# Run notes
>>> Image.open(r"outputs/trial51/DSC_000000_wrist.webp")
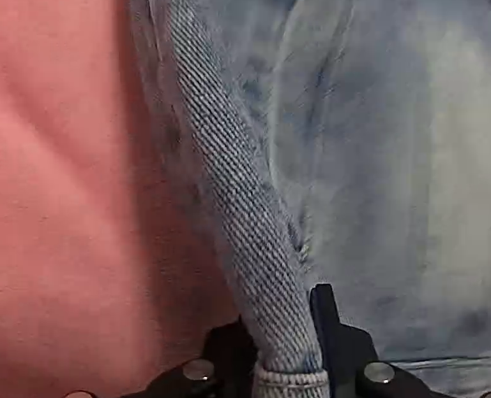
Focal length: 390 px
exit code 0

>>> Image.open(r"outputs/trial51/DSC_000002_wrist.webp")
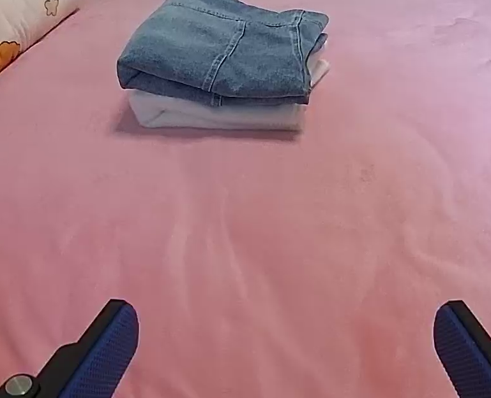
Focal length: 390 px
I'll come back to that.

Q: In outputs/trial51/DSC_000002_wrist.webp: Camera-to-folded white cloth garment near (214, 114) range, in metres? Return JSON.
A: {"answer_m": 0.538}
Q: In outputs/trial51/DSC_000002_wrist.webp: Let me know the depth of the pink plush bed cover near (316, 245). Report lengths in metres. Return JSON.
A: {"answer_m": 0.411}
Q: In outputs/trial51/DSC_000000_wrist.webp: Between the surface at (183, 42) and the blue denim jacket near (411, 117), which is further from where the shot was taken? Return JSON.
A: {"answer": "blue denim jacket near (411, 117)"}
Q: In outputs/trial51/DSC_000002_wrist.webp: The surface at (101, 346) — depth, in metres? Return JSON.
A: {"answer_m": 0.091}
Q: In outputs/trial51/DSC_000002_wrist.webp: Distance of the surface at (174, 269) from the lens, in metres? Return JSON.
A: {"answer_m": 0.394}
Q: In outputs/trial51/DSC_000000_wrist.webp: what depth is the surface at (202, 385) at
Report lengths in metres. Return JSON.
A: {"answer_m": 0.075}
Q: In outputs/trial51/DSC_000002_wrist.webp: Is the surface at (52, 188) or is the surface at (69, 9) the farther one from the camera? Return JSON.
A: {"answer": "surface at (69, 9)"}
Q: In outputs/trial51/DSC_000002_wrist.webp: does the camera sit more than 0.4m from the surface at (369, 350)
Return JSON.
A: {"answer": false}
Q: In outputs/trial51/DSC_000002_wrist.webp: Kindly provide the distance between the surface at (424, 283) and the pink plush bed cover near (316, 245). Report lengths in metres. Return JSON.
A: {"answer_m": 0.122}
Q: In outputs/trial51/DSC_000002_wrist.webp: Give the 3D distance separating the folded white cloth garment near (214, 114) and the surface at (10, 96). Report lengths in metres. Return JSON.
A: {"answer_m": 0.461}
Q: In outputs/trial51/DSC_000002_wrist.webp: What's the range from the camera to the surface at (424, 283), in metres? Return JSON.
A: {"answer_m": 0.366}
